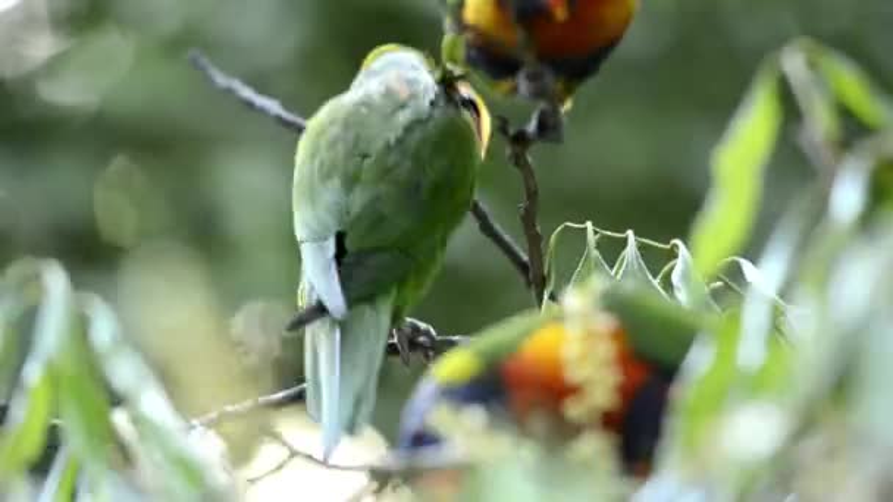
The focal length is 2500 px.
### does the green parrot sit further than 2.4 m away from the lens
No.

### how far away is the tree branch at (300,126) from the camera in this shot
It's 1.78 m away.

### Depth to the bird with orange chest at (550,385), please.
It's roughly 1.23 m from the lens.

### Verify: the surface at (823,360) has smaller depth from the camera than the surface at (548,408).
Yes.

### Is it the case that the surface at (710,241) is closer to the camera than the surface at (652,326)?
Yes.

